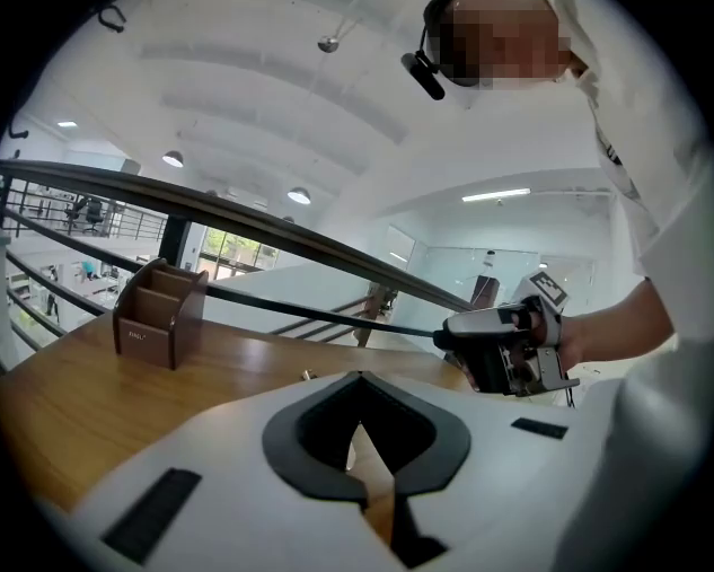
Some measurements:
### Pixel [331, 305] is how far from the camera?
224.4 centimeters.

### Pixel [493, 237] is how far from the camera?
264.1 centimeters.

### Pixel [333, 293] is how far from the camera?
221.9 centimeters.

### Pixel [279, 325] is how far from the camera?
195.3 centimeters.

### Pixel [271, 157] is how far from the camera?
341.4 centimeters.

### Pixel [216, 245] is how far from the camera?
556.9 centimeters.

